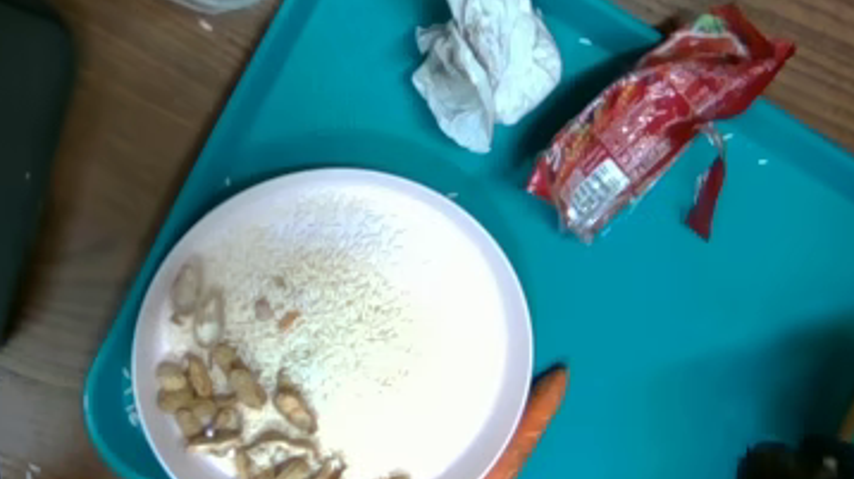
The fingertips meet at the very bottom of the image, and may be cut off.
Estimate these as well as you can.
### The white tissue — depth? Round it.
Relative to the camera, the white tissue sits at a depth of 33 centimeters.

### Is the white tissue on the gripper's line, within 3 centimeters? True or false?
False

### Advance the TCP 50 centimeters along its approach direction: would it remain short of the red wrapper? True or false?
False

